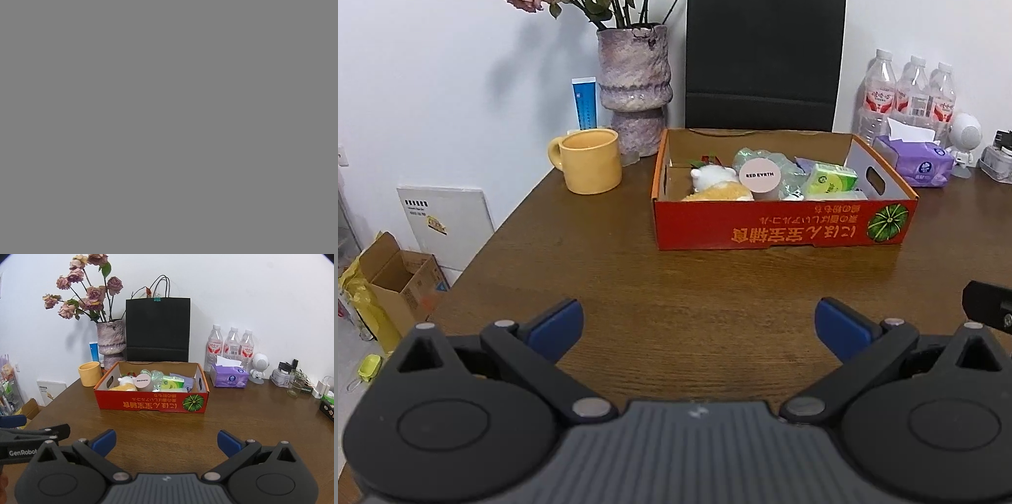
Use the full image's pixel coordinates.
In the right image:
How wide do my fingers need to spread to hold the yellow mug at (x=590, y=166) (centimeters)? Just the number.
9.5
